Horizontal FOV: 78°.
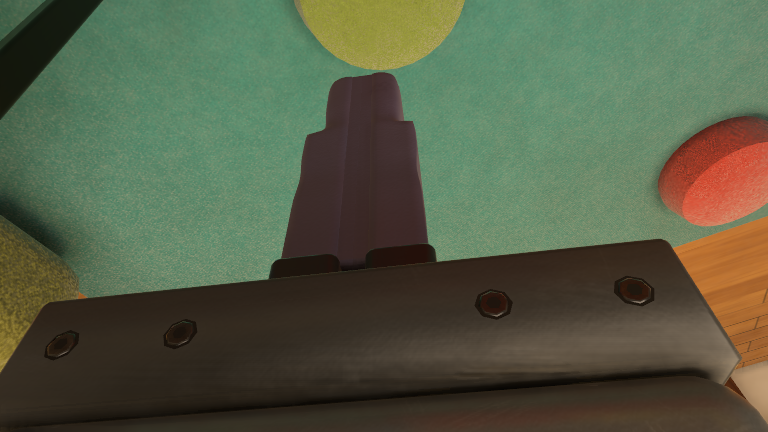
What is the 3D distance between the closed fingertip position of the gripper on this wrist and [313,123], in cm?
114.8

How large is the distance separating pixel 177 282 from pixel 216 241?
0.811 feet

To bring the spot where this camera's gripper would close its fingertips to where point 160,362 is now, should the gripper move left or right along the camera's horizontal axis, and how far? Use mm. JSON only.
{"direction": "left", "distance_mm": 25}

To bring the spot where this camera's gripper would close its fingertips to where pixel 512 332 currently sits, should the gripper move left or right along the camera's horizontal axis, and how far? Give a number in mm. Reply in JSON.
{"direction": "right", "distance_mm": 20}

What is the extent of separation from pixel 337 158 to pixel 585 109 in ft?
4.594

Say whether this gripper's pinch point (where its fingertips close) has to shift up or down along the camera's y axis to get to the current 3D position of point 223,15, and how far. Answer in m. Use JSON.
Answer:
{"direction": "up", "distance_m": 0.412}

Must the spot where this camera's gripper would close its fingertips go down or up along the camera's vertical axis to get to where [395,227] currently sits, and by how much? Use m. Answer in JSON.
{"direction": "down", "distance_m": 0.034}

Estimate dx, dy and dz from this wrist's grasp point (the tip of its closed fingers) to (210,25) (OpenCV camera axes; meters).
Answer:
(-0.384, -0.394, 0.909)

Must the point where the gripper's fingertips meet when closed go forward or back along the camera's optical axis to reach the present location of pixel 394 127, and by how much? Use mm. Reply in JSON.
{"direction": "back", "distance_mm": 35}

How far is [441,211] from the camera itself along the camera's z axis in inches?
60.94

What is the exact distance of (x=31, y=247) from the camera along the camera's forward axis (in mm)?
1182

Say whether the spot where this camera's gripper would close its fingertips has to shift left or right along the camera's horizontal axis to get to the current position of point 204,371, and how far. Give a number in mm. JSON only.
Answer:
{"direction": "left", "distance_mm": 19}

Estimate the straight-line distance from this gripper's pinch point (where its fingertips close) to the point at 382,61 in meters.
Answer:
0.928

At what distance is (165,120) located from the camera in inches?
47.28

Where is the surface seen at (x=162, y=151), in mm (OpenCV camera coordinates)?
(-589, -172, 1260)

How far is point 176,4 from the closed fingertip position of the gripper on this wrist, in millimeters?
1064

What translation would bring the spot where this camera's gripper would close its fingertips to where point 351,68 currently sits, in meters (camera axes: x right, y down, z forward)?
(-0.076, -0.333, 1.022)

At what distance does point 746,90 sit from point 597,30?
560mm

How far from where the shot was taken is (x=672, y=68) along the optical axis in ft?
4.243

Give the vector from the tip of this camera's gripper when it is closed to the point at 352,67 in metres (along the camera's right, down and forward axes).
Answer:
(-0.073, -0.335, 1.020)
